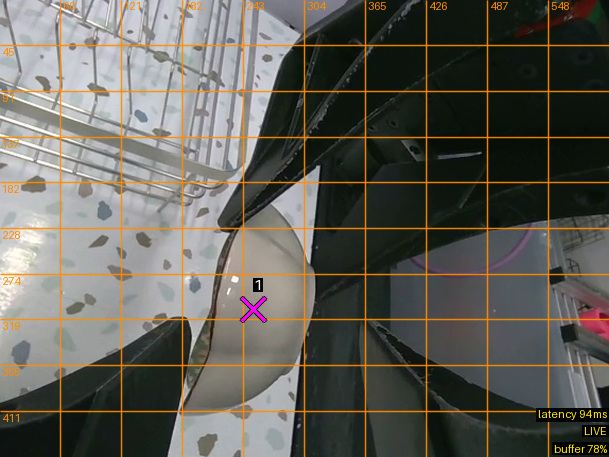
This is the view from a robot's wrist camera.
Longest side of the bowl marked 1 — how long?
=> Tip to tip, the bowl marked 1 measures about 7.8 centimetres.
